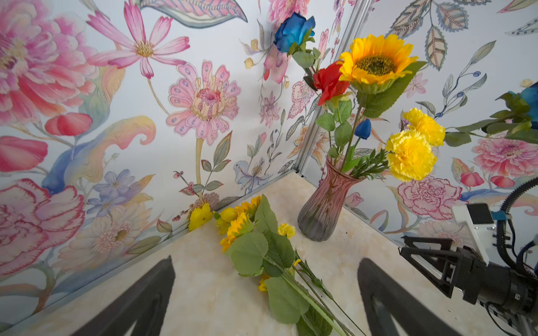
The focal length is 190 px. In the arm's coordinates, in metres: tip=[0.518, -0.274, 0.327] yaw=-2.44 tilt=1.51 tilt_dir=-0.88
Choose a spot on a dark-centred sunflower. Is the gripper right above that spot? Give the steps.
Dark-centred sunflower: pixel (375, 63)
Spot straight below the gripper: below the image
Error right in the image ≈ 0.121 m
Error up in the image ≈ 0.218 m
Image right, in the arm's axes = (cos(yaw), sin(yaw)) = (cos(-2.44), sin(-2.44)) = (-0.764, -0.645)
Image up, in the arm's axes = (-sin(yaw), cos(yaw)) = (0.645, -0.764)
Move = error right · image right + error up · image up = 0.121 · (-0.764, -0.645) + 0.218 · (0.645, -0.764) = (0.048, -0.245) m
Goal = tip + move = (0.518, -0.274) + (0.048, -0.245) = (0.566, -0.519) m
Length of the move = √(0.048² + (-0.245)²) = 0.250 m
Lined up (within 0.02 m)? 0.250 ≥ 0.02, so no
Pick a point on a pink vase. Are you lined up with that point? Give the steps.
Pink vase: pixel (326, 209)
Spot straight below the gripper: below the image
Error right in the image ≈ 0.207 m
Error up in the image ≈ 0.305 m
Image right, in the arm's axes = (cos(yaw), sin(yaw)) = (cos(-2.44), sin(-2.44)) = (-0.764, -0.645)
Image up, in the arm's axes = (-sin(yaw), cos(yaw)) = (0.645, -0.764)
Move = error right · image right + error up · image up = 0.207 · (-0.764, -0.645) + 0.305 · (0.645, -0.764) = (0.039, -0.367) m
Goal = tip + move = (0.518, -0.274) + (0.039, -0.367) = (0.557, -0.641) m
Length of the move = √(0.039² + (-0.367)²) = 0.369 m
Lined up (within 0.02 m)? 0.369 ≥ 0.02, so no
